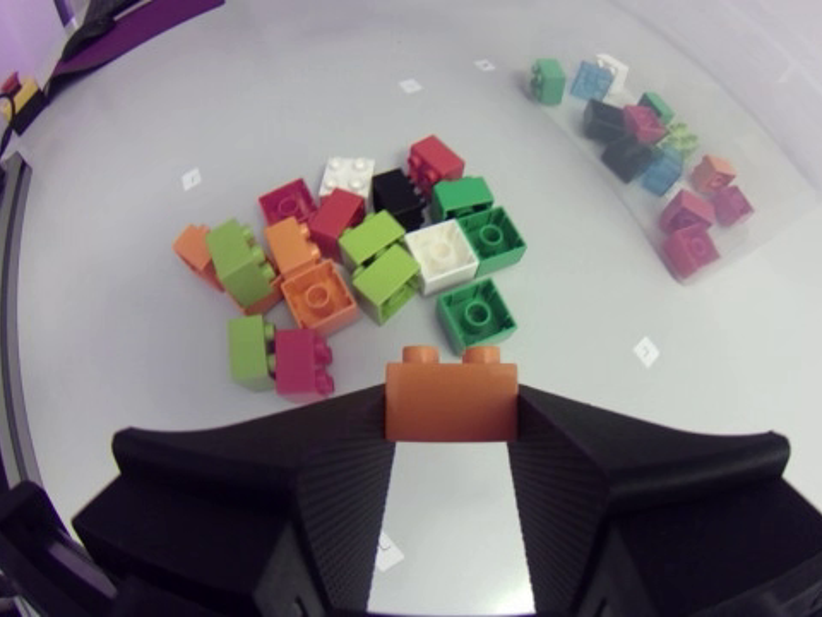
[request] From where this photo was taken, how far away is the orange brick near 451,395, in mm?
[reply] Roughly 88 millimetres from the viewpoint.
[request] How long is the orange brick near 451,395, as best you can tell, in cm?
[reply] It comes to about 3.2 centimetres.
